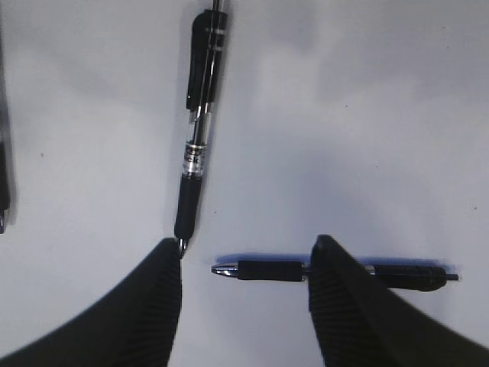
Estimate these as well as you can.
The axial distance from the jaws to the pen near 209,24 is 8.9 cm.
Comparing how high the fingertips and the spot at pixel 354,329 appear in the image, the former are higher.
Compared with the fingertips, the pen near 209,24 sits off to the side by 1.3 cm to the left.
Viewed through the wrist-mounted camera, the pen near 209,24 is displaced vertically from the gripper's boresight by 6.2 cm up.
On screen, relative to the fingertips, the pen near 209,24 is higher.
